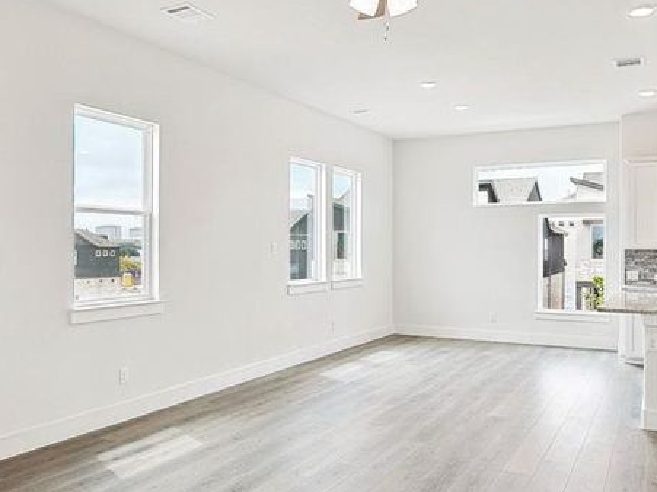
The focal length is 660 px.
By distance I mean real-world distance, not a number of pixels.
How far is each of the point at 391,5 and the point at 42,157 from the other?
104 inches

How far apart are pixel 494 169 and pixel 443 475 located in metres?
5.84

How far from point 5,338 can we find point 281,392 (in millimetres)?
2559

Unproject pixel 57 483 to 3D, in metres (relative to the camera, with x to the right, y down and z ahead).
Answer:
(-1.50, 1.32, 3.64)

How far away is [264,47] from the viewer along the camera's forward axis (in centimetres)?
518

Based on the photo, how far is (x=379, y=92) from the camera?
668 centimetres

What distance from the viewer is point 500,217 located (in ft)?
29.4

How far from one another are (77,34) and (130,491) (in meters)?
2.99

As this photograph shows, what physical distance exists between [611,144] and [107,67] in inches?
245

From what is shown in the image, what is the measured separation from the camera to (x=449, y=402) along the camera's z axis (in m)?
5.67

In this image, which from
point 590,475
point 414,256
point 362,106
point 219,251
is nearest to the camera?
point 590,475

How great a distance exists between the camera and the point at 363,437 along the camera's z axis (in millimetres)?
4628

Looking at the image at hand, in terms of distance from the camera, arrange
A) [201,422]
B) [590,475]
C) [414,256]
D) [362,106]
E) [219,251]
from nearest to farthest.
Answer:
[590,475]
[201,422]
[219,251]
[362,106]
[414,256]

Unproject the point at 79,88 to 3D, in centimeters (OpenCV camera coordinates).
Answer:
(-173, -109, 451)

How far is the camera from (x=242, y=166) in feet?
20.5

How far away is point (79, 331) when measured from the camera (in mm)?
4529

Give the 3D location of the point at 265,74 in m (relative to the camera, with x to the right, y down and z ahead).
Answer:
(-0.58, -1.56, 6.00)

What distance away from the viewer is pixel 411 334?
9.46 m

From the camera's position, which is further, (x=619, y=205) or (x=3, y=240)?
(x=619, y=205)

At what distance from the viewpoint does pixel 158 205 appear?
5228mm

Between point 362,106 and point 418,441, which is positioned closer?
point 418,441

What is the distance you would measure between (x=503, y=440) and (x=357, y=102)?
154 inches
